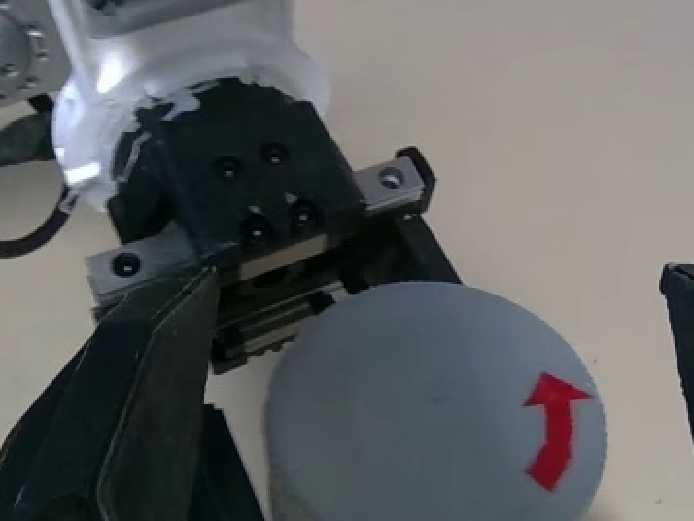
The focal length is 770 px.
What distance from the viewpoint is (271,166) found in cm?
16.0

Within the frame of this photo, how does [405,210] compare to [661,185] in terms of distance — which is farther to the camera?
[661,185]

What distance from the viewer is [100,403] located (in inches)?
3.50

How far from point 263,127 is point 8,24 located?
97 millimetres

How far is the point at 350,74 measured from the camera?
50.0 centimetres

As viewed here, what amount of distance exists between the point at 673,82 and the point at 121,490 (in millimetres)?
499

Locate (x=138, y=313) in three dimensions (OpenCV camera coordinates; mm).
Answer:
(-28, 7, 104)

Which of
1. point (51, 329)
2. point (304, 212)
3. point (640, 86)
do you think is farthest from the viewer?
point (640, 86)

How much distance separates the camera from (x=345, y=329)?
13.6cm

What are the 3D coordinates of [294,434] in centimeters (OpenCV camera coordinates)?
(-0.8, 2.7, 12.1)

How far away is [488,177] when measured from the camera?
429 millimetres

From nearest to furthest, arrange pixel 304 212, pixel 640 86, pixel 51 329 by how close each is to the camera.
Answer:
pixel 304 212
pixel 51 329
pixel 640 86

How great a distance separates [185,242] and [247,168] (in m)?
0.02

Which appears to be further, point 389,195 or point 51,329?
point 51,329

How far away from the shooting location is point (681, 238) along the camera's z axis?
1.299 ft

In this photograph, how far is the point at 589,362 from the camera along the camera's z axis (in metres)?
0.34

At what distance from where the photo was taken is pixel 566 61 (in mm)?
514

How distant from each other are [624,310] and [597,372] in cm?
4.1

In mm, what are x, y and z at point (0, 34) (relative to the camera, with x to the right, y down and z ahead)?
(-95, -63, 214)

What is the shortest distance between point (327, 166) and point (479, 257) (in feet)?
0.78

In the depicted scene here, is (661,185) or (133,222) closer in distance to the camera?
(133,222)

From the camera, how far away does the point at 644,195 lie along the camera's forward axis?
41.8 cm

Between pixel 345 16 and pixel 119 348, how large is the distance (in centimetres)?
49.1
